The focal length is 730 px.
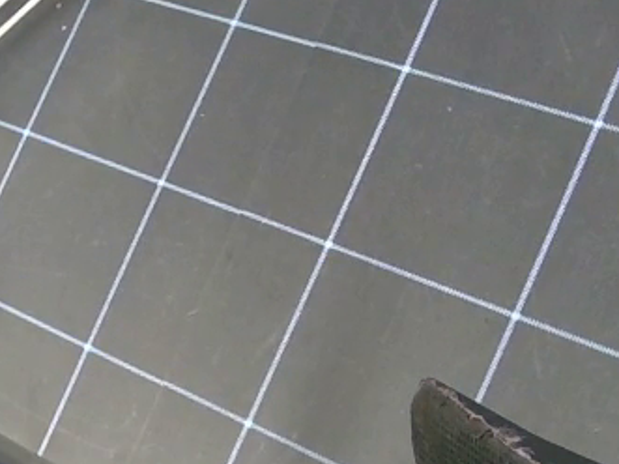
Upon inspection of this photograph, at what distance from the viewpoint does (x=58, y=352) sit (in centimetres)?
42.1

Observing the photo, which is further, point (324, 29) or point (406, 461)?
point (324, 29)

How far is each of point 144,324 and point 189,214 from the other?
70 millimetres

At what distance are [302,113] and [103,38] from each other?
14.4cm

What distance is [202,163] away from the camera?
43.8 centimetres

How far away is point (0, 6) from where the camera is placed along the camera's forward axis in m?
0.491

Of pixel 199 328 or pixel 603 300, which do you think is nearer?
pixel 603 300

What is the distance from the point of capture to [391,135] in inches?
16.67

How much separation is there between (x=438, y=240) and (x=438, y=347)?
0.187 feet

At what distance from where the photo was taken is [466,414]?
12.7 centimetres

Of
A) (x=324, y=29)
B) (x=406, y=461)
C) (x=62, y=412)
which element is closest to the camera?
(x=406, y=461)

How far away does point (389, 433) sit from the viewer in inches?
15.02

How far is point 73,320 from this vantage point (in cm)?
42.5

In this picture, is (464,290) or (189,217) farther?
(189,217)

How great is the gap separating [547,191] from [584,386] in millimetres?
101

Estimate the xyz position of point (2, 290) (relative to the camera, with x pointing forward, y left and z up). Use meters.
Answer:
(0.437, 0.192, -0.036)

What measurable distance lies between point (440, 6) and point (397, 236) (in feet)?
0.441

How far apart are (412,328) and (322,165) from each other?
0.104m

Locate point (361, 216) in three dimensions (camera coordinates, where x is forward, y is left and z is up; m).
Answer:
(0.414, -0.027, 0.008)

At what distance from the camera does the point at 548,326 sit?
0.384m

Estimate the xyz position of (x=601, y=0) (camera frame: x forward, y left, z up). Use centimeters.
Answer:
(42.5, -15.1, 12.0)

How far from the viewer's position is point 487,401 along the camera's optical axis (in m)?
0.379

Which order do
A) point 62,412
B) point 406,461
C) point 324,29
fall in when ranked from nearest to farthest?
point 406,461 → point 62,412 → point 324,29
